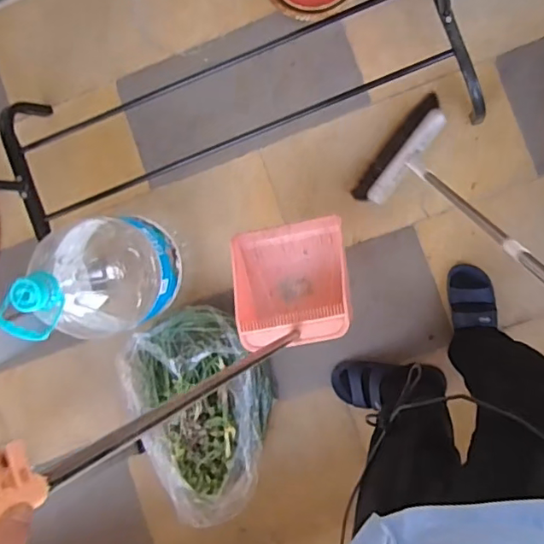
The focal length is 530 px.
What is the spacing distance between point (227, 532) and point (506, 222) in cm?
106.4

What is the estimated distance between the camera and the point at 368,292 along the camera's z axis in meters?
1.241

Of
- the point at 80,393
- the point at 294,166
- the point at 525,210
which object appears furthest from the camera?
the point at 80,393

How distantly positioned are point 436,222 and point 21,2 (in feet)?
3.796

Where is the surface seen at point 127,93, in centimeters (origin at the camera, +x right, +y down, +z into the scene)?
(-34.2, -44.2, 133.0)

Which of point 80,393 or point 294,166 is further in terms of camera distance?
point 80,393

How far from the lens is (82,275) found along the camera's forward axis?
1.112 meters

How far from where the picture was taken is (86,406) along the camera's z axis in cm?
141.2

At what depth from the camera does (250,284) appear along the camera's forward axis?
1.160 metres

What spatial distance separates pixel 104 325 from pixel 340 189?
58.3cm

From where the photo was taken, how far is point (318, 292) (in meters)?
1.124

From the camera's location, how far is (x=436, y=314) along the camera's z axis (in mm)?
1200

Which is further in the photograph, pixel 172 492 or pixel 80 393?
pixel 80 393

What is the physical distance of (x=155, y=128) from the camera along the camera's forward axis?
4.302 ft

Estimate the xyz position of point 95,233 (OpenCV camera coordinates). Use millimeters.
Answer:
(-349, -88, 1170)

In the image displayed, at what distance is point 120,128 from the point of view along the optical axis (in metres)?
1.322

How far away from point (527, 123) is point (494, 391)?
0.587 metres

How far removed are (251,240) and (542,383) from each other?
67.1cm

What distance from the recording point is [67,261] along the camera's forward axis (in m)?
1.106

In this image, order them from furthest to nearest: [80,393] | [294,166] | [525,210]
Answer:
[80,393]
[294,166]
[525,210]

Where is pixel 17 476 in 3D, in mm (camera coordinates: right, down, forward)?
(-168, 136, 428)

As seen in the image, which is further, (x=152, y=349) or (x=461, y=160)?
(x=152, y=349)

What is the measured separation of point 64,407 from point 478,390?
97.5 cm
